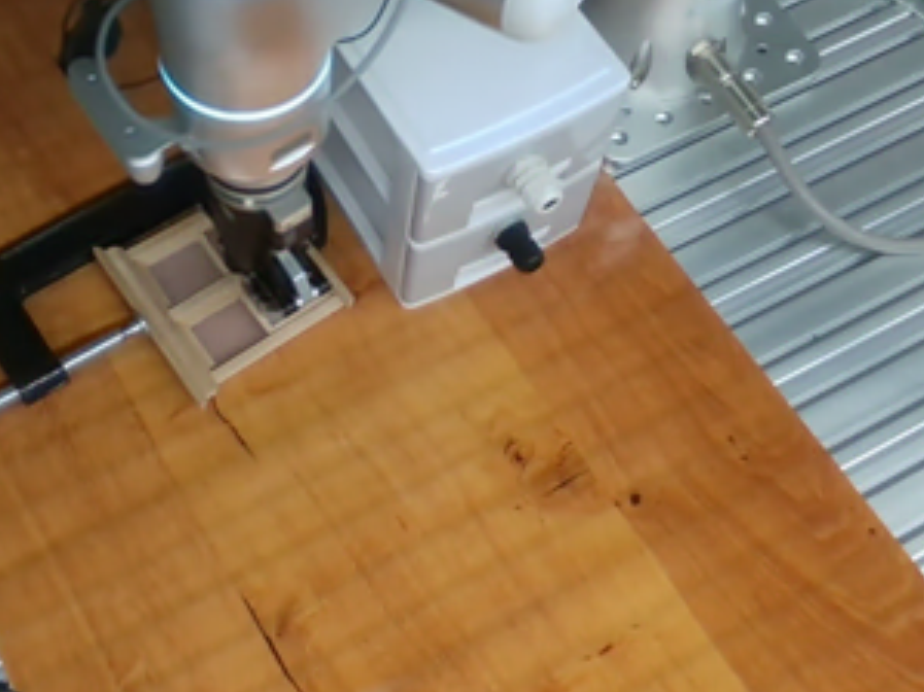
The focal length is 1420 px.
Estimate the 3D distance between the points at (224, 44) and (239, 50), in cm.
0.9
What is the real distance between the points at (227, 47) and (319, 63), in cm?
7.5
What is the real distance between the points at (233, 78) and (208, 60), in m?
0.018
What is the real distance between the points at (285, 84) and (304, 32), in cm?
3.8
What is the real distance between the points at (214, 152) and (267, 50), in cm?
10.5
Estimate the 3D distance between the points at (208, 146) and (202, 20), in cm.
12.3
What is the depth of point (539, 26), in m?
0.765
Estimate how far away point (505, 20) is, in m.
0.766
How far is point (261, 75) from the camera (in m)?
0.765
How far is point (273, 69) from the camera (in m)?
0.764
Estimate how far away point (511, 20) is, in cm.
76.4
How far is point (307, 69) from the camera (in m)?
0.787
